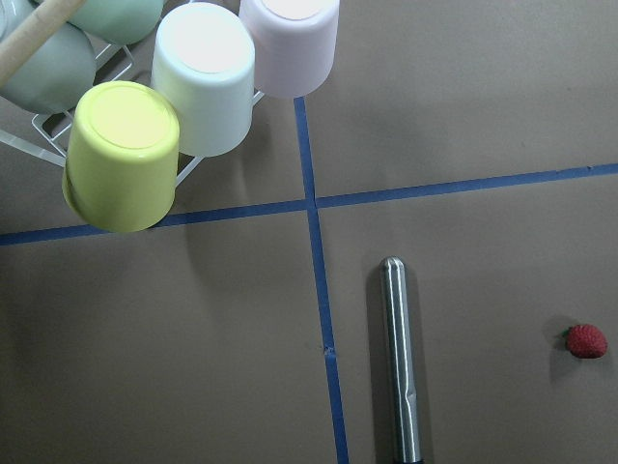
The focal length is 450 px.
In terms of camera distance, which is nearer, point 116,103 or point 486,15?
point 116,103

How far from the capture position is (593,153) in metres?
0.421

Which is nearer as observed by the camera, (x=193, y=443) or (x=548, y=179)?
(x=193, y=443)

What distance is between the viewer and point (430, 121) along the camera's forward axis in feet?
1.373

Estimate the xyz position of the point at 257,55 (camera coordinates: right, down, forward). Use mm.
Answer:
(-35, -118, 297)

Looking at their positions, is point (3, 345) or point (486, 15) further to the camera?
point (486, 15)

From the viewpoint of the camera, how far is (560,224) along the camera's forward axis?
1.364 feet

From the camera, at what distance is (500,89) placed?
42.3 centimetres

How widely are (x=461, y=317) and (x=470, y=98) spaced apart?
20.4cm

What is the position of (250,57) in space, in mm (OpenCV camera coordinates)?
(-35, -106, 270)

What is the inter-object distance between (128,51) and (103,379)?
0.957ft

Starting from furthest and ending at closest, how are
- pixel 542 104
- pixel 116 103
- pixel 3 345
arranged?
1. pixel 542 104
2. pixel 3 345
3. pixel 116 103

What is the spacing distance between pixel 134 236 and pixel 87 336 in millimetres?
97

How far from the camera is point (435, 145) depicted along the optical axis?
0.417 m

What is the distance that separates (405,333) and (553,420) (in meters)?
0.162

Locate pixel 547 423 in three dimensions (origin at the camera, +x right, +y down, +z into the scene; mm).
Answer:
(215, 171, 404)

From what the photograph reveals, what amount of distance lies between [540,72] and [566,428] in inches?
13.01

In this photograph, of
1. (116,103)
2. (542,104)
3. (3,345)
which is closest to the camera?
(116,103)

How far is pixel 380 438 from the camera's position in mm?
398

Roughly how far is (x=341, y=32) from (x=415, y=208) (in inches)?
7.05

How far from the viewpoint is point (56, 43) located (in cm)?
30.2

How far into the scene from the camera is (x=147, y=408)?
39.2 cm

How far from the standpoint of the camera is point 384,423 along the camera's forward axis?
39.8 cm
